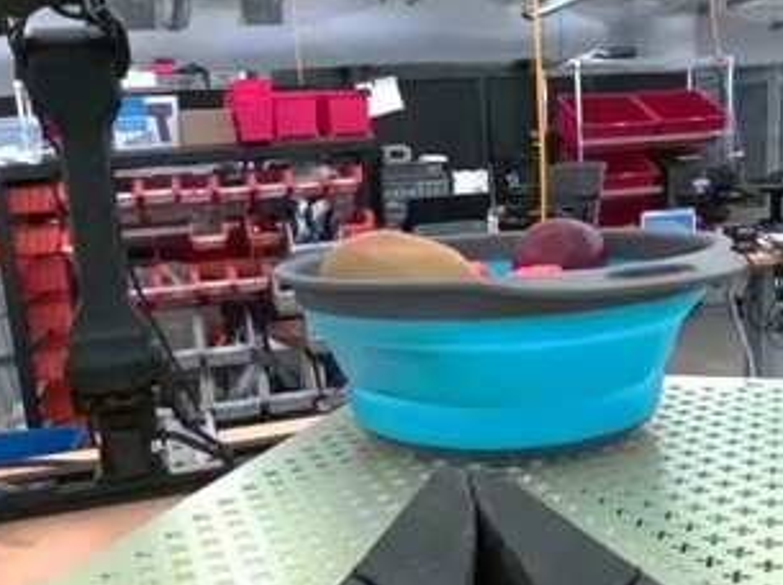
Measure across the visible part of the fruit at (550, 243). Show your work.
True size ≈ 4.4 cm
Edges: (517, 243), (604, 243)
Size in pixels = 604 − 517 = 87 px
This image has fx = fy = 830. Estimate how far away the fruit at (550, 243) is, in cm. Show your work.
Depth = focal length × true size ÷ size in pixels = 830 × 4.4 ÷ 87 = 42.0 cm
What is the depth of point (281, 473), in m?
0.355
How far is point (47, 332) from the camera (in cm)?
268.2
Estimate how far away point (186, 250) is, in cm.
239.9
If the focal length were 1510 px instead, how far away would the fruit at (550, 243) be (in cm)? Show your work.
Depth = focal length × true size ÷ size in pixels = 1510 × 4.4 ÷ 87 = 76.4 cm
